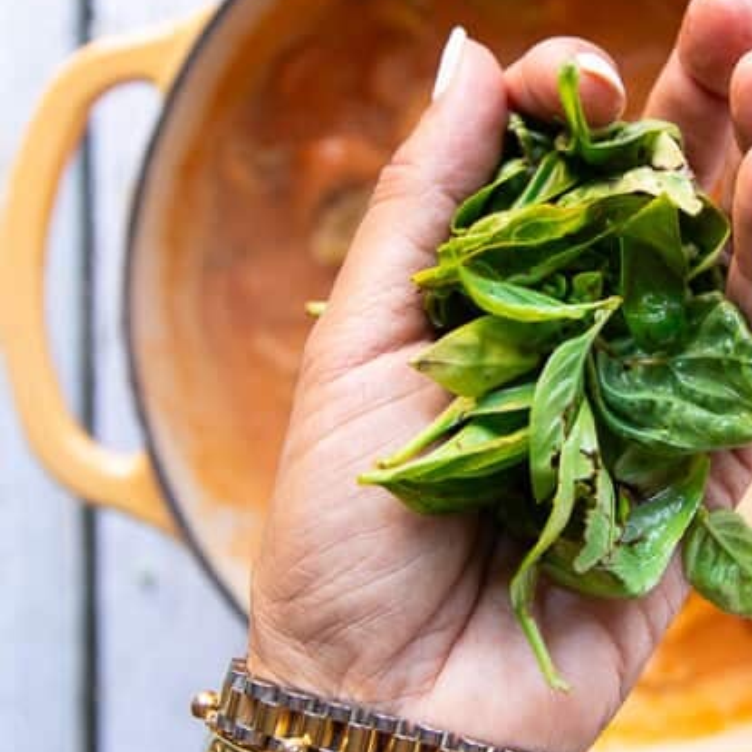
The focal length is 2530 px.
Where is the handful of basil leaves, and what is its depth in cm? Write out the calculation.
Location: (595, 374)
Opposite edges: (562, 69), (562, 689)
Size in the image = 689 - 69 = 620 px
Physical size ~ 11.6 cm
Distance from the camera = focal length * physical size / size in the image = 2530 * 11.6 / 620 = 47.3 cm
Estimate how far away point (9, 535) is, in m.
0.626
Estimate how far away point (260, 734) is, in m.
0.492
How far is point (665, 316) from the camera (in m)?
0.476
